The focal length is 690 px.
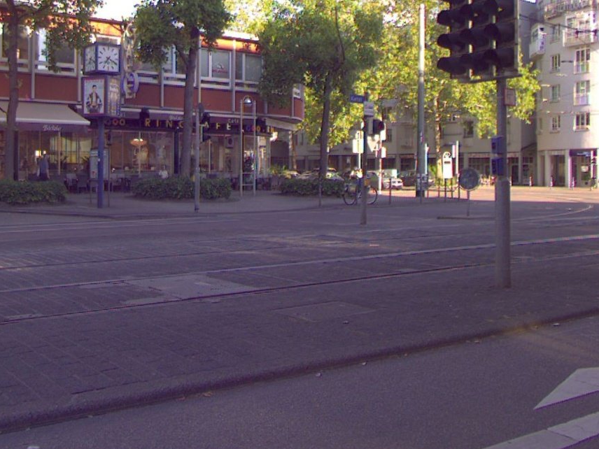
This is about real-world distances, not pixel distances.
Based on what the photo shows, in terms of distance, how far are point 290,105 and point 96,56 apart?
18923 millimetres

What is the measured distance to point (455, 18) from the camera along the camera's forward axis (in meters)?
8.36

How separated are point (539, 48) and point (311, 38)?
147 ft

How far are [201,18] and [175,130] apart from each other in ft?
24.0

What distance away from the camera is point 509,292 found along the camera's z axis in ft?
25.9

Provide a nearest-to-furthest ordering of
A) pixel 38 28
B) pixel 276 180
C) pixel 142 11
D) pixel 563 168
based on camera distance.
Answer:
1. pixel 142 11
2. pixel 38 28
3. pixel 276 180
4. pixel 563 168

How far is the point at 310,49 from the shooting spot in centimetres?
3348

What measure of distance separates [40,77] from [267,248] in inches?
838

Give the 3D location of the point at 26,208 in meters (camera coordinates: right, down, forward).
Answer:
(-8.57, -0.43, 20.70)

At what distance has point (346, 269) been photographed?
9.14 meters

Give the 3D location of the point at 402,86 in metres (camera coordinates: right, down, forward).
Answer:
(10.31, -13.79, 73.72)

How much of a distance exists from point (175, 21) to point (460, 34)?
21.3 metres

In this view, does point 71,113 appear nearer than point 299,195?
Yes

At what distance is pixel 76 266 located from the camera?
8.52 m

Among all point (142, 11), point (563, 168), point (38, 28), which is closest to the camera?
point (142, 11)

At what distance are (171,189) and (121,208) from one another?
6.50 metres

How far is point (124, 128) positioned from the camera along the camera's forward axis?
3378 cm

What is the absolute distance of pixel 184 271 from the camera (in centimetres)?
860

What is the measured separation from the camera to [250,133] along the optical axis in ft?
132

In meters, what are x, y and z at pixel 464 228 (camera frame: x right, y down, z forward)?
(3.36, 0.04, 15.60)

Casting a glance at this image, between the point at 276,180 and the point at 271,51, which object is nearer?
the point at 271,51

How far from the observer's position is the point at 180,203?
932 inches

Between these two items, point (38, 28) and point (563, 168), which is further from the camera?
point (563, 168)
